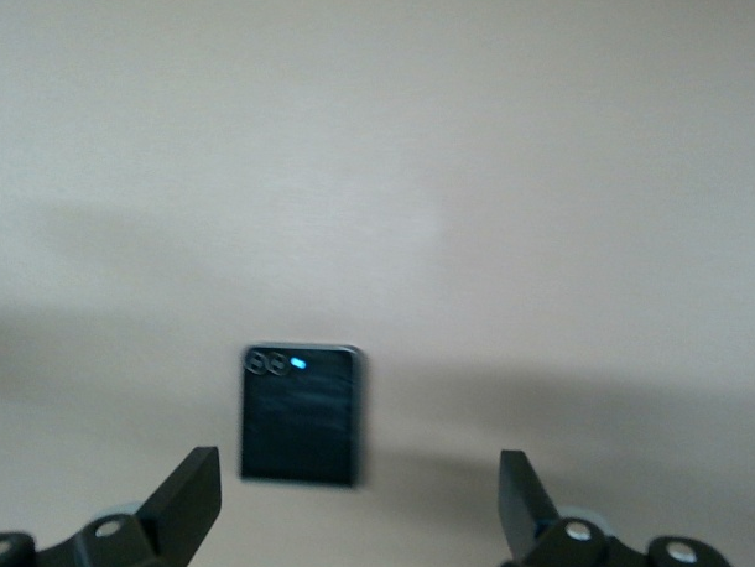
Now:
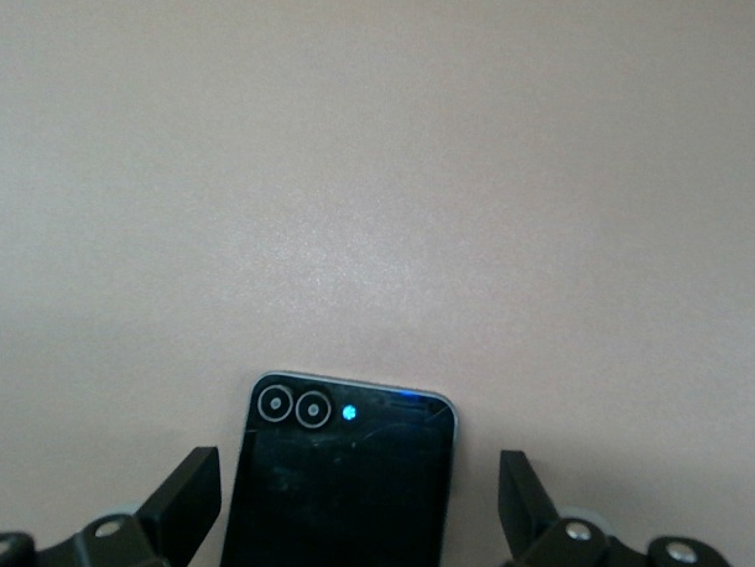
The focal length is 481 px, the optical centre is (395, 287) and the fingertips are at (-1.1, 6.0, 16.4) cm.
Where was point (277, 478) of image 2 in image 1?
[265, 417]
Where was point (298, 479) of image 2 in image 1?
[281, 417]
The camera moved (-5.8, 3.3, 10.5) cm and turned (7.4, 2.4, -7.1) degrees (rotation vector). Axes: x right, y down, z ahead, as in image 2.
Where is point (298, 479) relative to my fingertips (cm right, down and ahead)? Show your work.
In image 1: (281, 417)
Lens distortion: small
Without the rotation = (281, 417) rotated by (-7.4, -2.4, 7.1) degrees = (234, 471)
Shift in x = 234 - 298 = -64 px
Pixels from centre = 234 - 395 = -161 px
Depth = (focal length * move right - pixels from centre * move ahead) / shift = (481 * (-5.8) - (-161) * 10.5) / (-64) = (-2789.8 - (-1690.5)) / (-64) = -1099.3 / (-64) = 17.2 cm
Right of the camera = (x - centre x) * depth / focal length = (298 - 395) * 17.2 / 481 = -3.5 cm
Down from the camera = (y - centre y) * depth / focal length = (479 - 287) * 17.2 / 481 = 6.9 cm
From the fingertips = (right, down, depth) - fingertips = (-3.5, 6.9, 17.2) - (-1.1, 6.0, 16.4) = (-2.4, 0.9, 0.8) cm
Would the fingertips close on that exact spot? maybe
